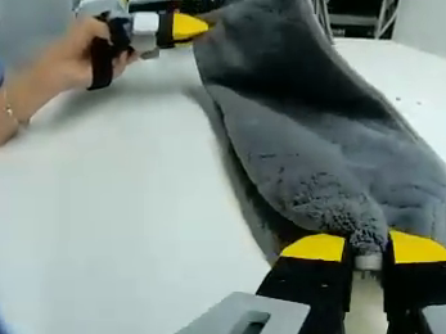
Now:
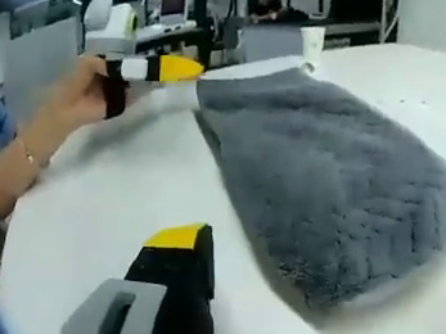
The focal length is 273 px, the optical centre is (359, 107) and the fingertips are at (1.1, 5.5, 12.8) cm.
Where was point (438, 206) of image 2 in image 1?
[437, 219]
